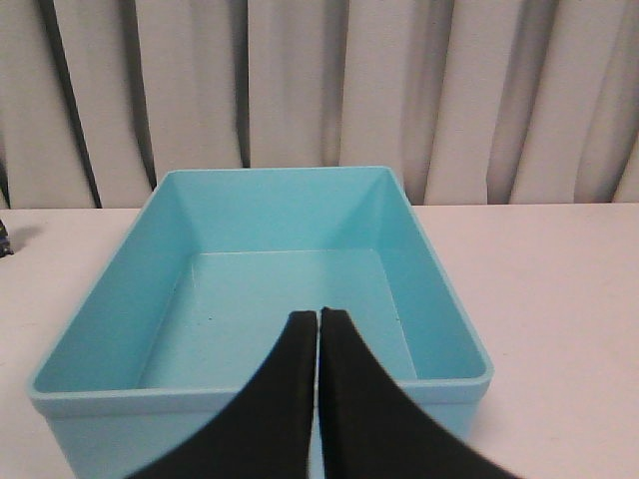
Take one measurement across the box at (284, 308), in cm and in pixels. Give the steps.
Real span ≈ 24.8 cm
Endpoints: (61, 335), (451, 288)
Span in pixels = sqrt((451 - 61)^2 + (335 - 288)^2) = 393 px
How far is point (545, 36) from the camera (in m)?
0.598
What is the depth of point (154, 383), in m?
0.389
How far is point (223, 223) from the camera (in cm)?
55.1
